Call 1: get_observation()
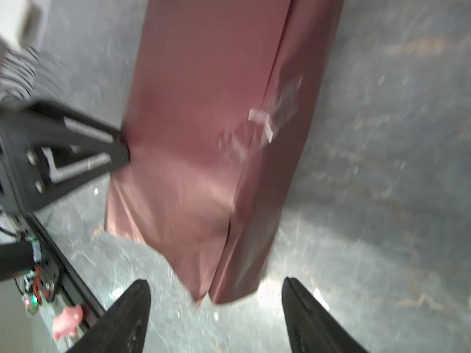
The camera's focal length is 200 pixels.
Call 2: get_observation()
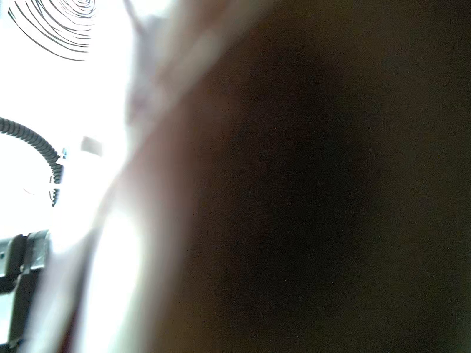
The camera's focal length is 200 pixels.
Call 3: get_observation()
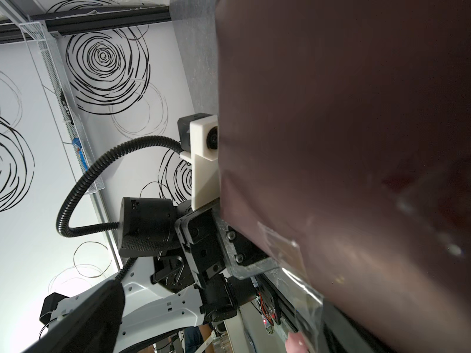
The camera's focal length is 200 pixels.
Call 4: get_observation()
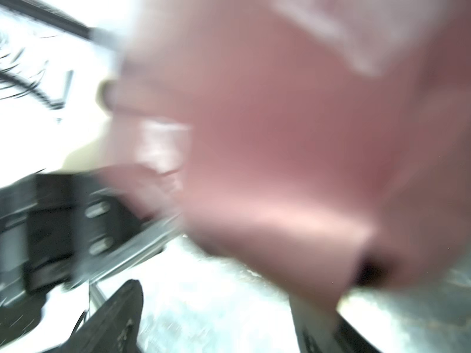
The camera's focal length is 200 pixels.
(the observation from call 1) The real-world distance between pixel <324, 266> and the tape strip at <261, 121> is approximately 127 mm.
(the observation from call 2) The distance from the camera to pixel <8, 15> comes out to 424 mm.
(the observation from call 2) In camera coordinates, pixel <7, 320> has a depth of 80 mm.
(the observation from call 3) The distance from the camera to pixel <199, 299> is 414 mm.
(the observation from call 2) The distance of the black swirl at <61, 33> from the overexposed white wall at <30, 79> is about 147 mm.
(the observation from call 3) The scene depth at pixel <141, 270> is 273 mm.
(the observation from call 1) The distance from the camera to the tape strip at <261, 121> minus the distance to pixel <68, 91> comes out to -248 mm.
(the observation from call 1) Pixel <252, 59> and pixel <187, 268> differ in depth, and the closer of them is pixel <252, 59>.
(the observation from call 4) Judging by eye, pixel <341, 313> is 121 mm from the camera.
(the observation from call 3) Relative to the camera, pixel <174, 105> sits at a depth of 694 mm.
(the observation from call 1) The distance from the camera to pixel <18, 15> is 115 mm.
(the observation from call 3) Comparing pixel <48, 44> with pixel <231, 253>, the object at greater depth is pixel <48, 44>.
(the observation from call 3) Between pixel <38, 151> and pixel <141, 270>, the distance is 598 mm.
